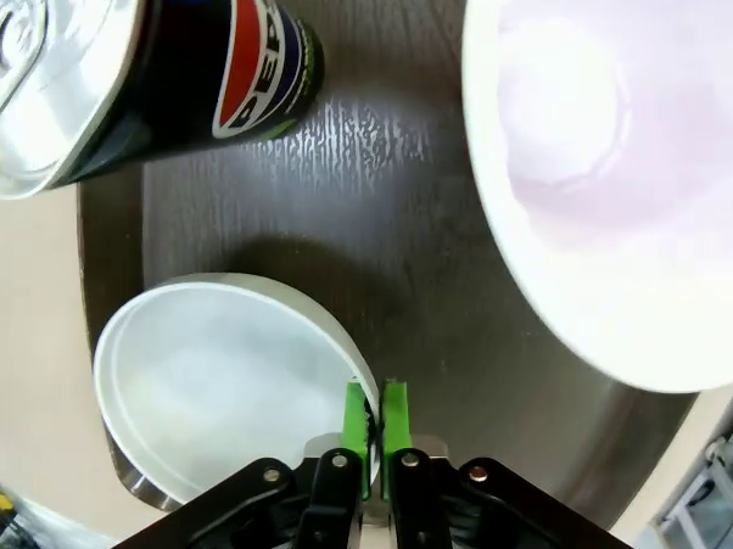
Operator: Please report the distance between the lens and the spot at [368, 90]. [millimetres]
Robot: Depth: 151 millimetres.
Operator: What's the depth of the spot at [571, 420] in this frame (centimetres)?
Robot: 19.7 centimetres, roughly.
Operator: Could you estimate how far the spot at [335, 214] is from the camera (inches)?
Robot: Maybe 6.6 inches.
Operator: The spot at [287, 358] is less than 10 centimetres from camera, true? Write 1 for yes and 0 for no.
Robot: 0
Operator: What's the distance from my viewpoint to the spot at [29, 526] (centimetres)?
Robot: Roughly 54.8 centimetres.
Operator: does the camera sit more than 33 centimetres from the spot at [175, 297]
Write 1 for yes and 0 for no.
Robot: 0
